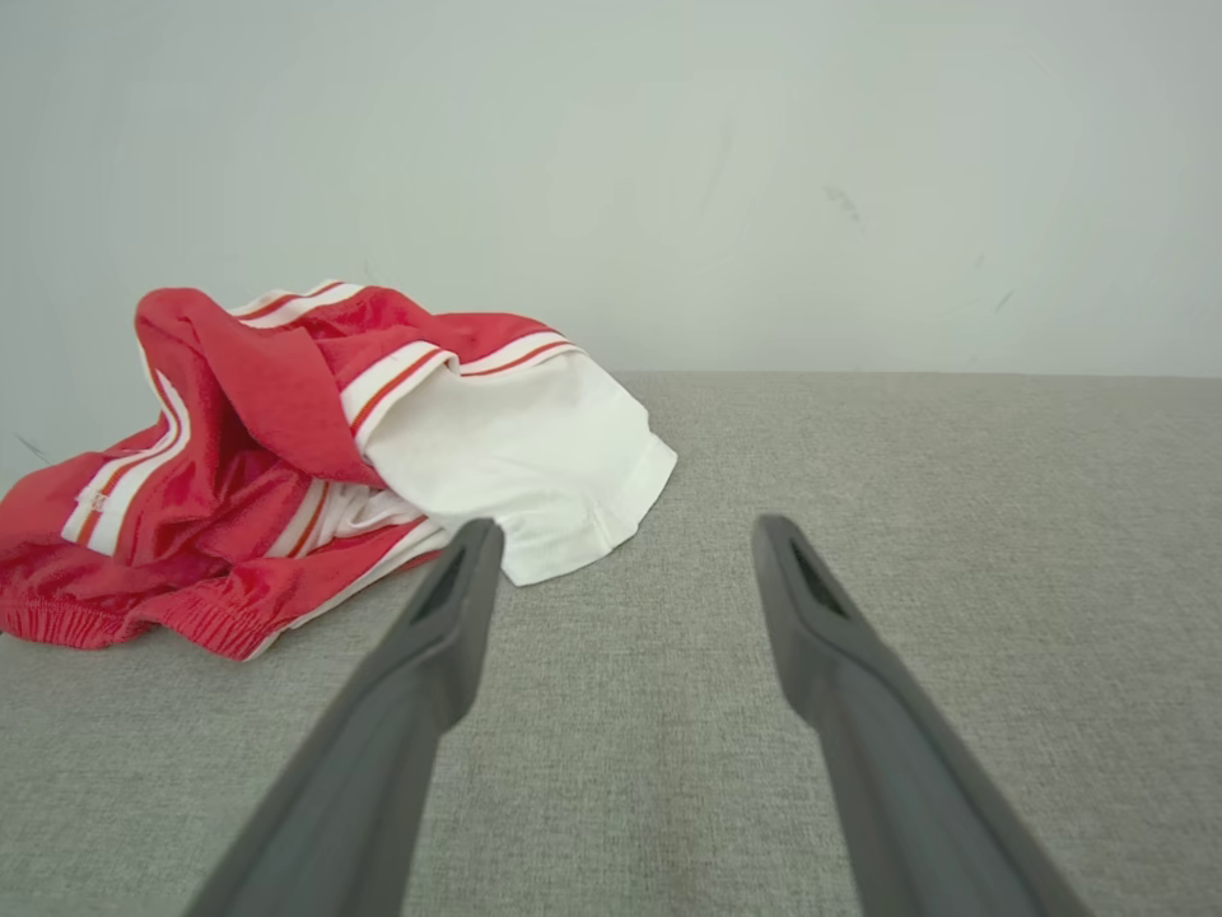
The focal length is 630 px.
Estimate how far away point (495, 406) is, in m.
0.28
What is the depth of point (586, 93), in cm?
50.1
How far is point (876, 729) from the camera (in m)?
0.07
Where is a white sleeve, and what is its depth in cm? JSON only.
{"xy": [519, 447], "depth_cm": 28.2}
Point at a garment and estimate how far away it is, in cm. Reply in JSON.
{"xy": [373, 422], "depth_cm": 23.2}
